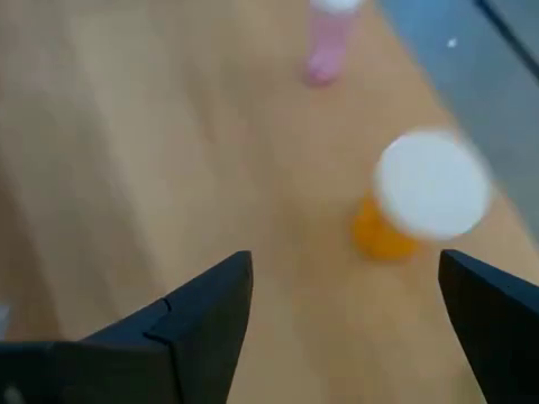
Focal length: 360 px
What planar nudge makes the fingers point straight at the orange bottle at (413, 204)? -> Right 0.026 metres, up 0.008 metres
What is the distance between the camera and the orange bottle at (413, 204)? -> 0.136 metres
